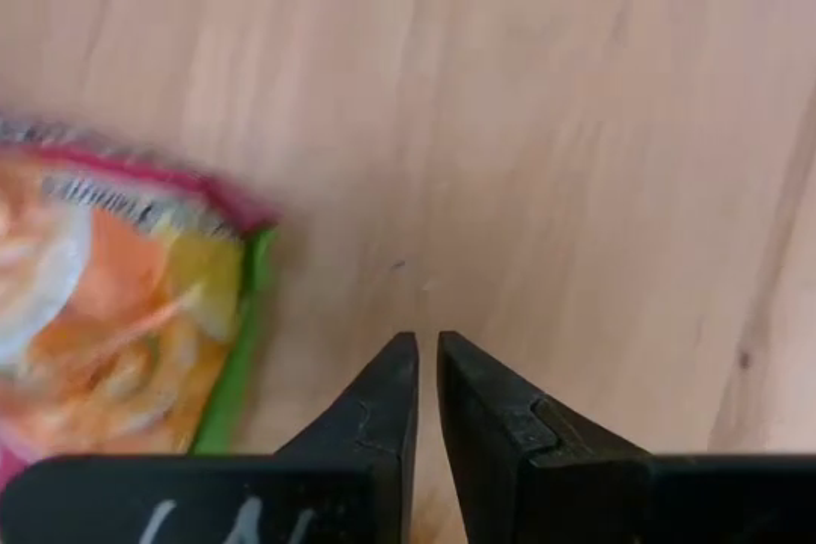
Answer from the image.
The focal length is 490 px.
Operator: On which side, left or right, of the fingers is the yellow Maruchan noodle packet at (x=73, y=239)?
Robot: Left, no doubt.
